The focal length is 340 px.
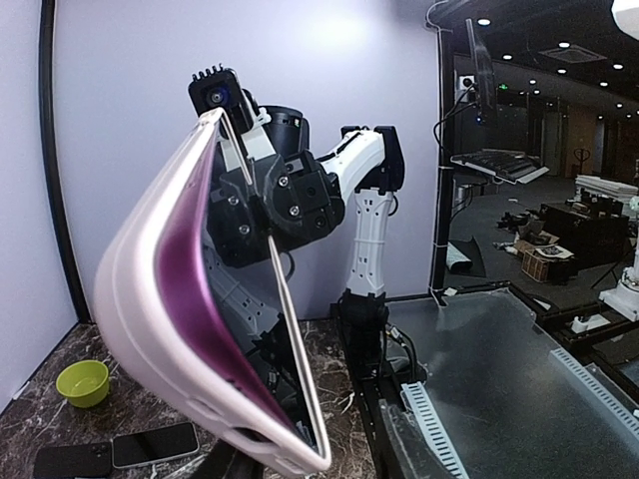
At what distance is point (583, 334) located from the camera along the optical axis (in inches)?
24.44

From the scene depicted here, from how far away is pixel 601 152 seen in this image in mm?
4451

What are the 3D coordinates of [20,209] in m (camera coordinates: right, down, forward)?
(-0.689, -0.074, 0.606)

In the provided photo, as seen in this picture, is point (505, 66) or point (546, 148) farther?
point (546, 148)

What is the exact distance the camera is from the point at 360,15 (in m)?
0.675

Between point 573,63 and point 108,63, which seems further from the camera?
point 573,63

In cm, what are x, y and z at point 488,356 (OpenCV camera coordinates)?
(37.7, 24.7, 63.3)

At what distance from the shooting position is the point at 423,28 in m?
0.689

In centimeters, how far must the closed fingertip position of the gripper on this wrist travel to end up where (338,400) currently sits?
52.3

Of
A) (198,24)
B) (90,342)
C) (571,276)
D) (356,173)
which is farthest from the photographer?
(571,276)

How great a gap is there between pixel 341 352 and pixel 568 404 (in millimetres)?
478

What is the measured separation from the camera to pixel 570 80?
4.164 meters

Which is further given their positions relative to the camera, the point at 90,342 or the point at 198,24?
the point at 90,342

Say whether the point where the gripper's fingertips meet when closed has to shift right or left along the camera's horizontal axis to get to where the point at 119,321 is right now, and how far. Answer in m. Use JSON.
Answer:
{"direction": "left", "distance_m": 0.029}

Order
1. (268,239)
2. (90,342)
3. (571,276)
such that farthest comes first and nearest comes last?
1. (571,276)
2. (90,342)
3. (268,239)

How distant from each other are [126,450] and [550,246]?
3.572 meters

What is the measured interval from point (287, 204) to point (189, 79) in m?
0.644

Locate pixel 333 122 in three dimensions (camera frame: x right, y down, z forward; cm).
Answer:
(5.2, -27.1, 75.4)

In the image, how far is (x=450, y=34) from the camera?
0.680m

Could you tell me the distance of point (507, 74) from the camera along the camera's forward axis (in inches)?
171.74

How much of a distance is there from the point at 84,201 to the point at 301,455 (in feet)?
3.061

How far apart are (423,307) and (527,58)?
218.00 inches

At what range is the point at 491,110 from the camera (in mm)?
682

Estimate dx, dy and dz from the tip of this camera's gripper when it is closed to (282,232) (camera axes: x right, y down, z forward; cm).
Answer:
(-2.0, -5.9, 11.0)

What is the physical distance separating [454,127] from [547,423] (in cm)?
66.7

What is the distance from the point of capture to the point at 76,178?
0.744m

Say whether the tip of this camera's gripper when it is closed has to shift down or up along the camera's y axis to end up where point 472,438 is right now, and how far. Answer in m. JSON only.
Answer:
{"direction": "down", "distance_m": 0.259}
